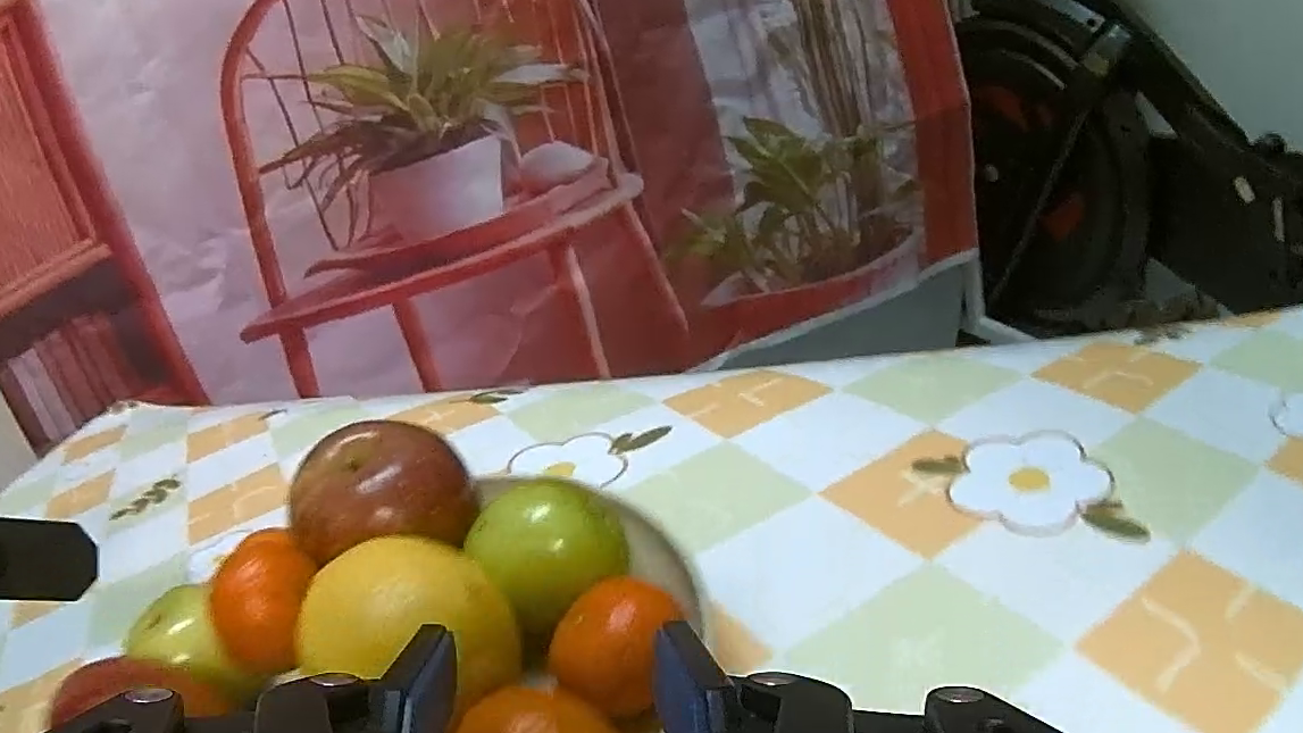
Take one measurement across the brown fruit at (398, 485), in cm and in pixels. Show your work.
Actual span ≈ 5.7 cm
Edges: (289, 501), (470, 475)
Apparent span = √((470 - 289)² + (501 - 475)²) = 183 px
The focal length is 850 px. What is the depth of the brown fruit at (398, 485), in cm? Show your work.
Distance from the camera = focal length · actual span / apparent span = 850 · 5.7 / 183 = 26.5 cm
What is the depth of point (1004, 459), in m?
0.258
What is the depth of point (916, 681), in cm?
19.5
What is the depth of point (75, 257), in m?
0.749
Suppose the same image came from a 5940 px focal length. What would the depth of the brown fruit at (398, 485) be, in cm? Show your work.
Distance from the camera = focal length · actual span / apparent span = 5940 · 5.7 / 183 = 185.0 cm
